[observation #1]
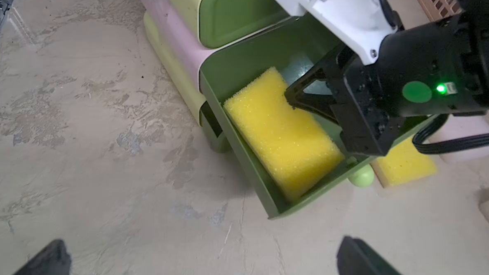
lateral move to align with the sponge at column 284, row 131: 0.080 m to the right.
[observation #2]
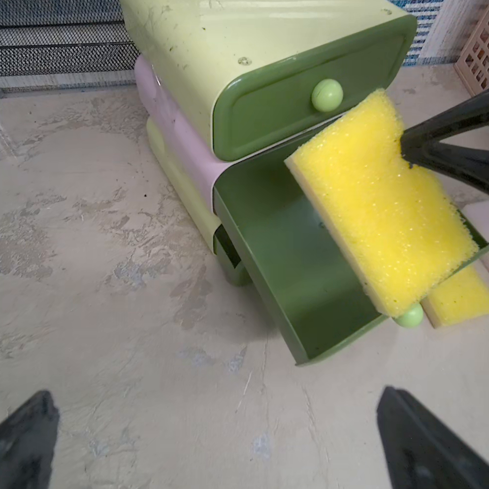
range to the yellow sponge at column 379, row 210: 0.197 m.
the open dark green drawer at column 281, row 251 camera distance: 0.314 m.
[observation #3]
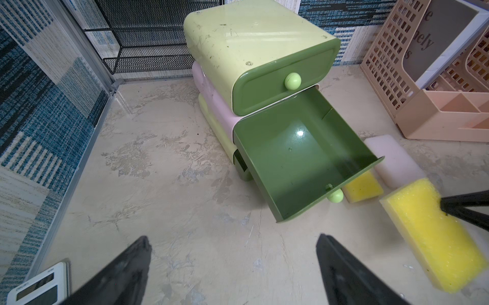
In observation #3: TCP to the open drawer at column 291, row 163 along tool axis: 0.203 m.
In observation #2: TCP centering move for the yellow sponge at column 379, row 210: 0.093 m to the right; 0.005 m up.
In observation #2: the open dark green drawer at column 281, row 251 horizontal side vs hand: Right.
